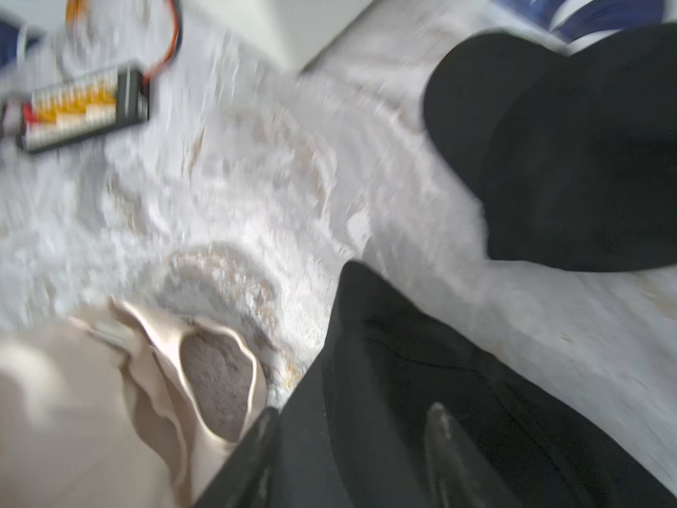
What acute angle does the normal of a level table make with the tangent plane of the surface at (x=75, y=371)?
About 42 degrees.
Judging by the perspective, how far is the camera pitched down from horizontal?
About 70 degrees.
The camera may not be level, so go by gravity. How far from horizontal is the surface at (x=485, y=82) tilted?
About 12 degrees.
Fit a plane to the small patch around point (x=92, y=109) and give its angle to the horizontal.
About 4 degrees.
